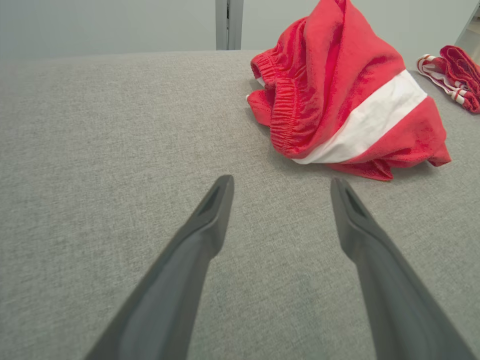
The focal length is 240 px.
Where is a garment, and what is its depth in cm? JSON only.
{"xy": [344, 106], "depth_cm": 18.6}
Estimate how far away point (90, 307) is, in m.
0.12
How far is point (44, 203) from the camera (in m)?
0.14
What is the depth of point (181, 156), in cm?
18.8
